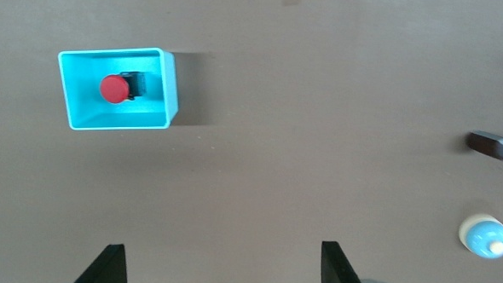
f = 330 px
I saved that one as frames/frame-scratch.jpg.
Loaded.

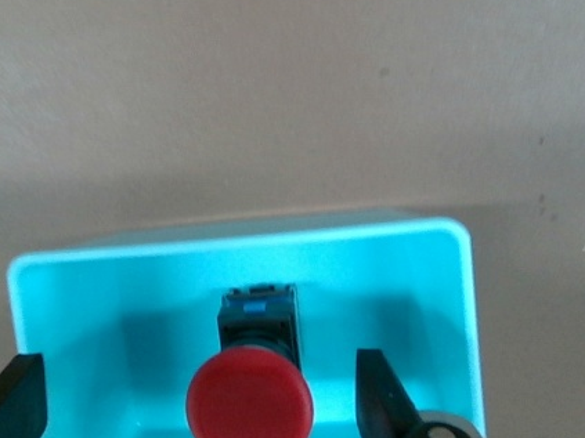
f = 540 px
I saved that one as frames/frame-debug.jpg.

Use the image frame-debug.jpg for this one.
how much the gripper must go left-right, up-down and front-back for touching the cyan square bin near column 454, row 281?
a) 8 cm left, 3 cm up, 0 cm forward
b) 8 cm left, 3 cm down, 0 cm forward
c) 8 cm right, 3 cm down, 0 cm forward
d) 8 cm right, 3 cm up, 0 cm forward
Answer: d
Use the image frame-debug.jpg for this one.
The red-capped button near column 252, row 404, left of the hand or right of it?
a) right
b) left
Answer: a
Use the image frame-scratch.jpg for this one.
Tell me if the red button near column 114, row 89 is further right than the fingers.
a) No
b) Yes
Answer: a
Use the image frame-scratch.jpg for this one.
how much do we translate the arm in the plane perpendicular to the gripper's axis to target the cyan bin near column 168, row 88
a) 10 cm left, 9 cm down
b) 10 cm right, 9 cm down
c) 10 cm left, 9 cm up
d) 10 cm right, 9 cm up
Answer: c
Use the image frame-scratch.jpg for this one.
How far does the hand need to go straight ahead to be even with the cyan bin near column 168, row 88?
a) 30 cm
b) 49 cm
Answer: a
